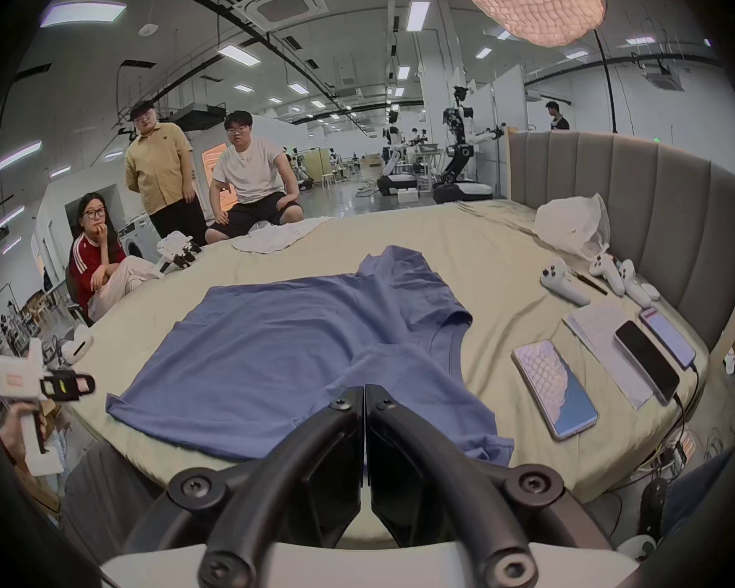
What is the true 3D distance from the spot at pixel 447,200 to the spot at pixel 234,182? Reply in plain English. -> Measured in 3D, the distance from the spot at pixel 447,200 to the spot at pixel 234,182 is 2145 millimetres.
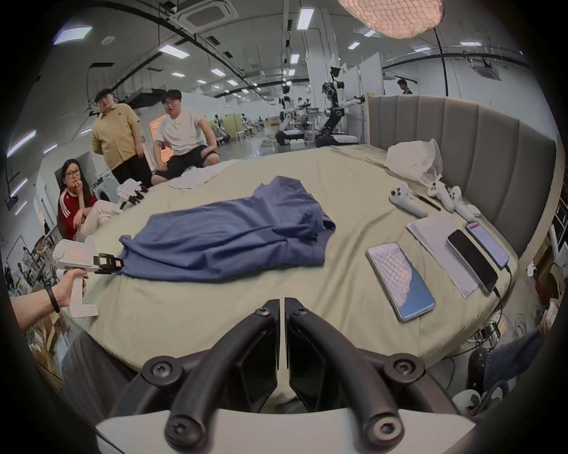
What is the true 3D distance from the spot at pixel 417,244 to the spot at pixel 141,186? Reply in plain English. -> Measured in 3D, the distance from the spot at pixel 417,244 to the spot at pixel 141,186 is 1609 millimetres.
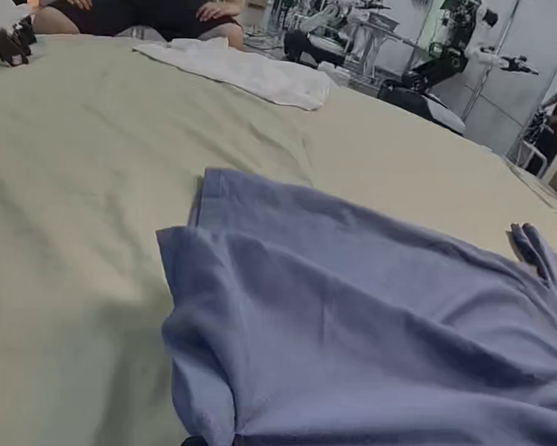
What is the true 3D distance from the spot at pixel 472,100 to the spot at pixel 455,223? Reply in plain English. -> Measured in 3D, the distance from the spot at pixel 472,100 to the spot at pixel 455,223 is 3555 millimetres.
